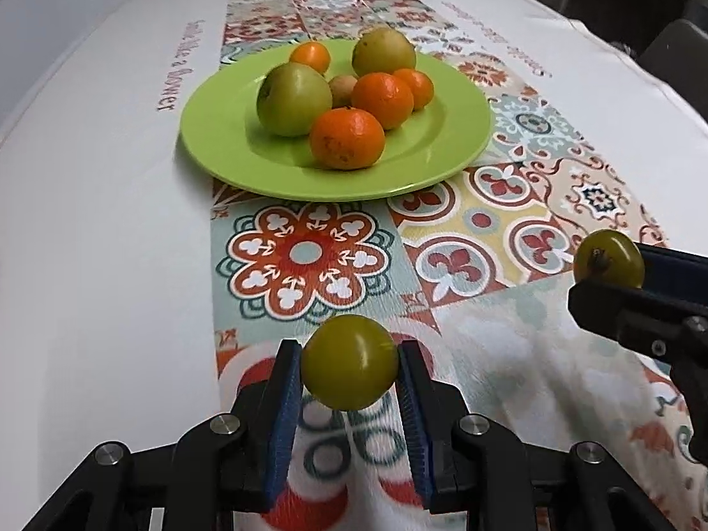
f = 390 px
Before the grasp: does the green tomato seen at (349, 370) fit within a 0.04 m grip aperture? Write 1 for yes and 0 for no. 1
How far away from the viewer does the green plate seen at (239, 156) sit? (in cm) Approx. 22.7 cm
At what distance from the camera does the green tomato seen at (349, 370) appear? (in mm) Approx. 105 mm
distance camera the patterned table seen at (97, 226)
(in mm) Approx. 209 mm
